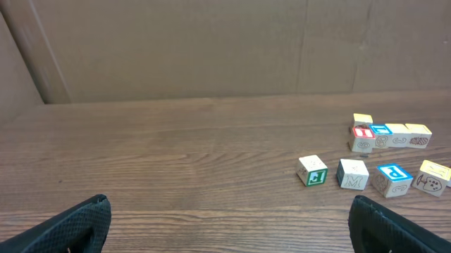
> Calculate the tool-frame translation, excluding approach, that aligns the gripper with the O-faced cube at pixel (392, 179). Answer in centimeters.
right by 20.9 cm, down by 11.3 cm
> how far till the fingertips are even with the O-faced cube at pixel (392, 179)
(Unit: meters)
0.157 m
